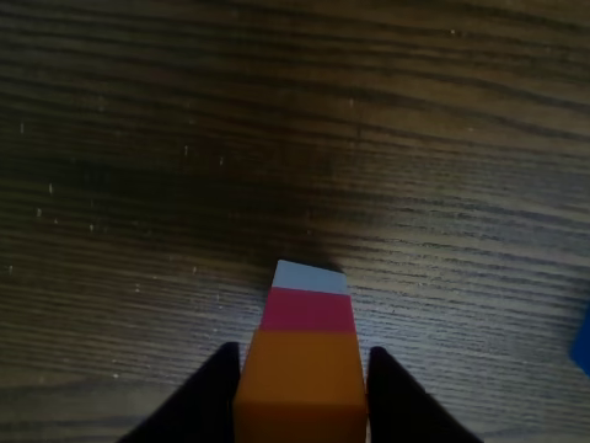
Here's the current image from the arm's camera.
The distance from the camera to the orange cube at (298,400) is 0.076 meters.
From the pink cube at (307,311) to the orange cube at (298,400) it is 0.034 meters.
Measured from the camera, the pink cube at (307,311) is 0.109 meters away.
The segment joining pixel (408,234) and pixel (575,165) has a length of 0.061 meters.
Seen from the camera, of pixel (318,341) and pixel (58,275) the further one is pixel (58,275).
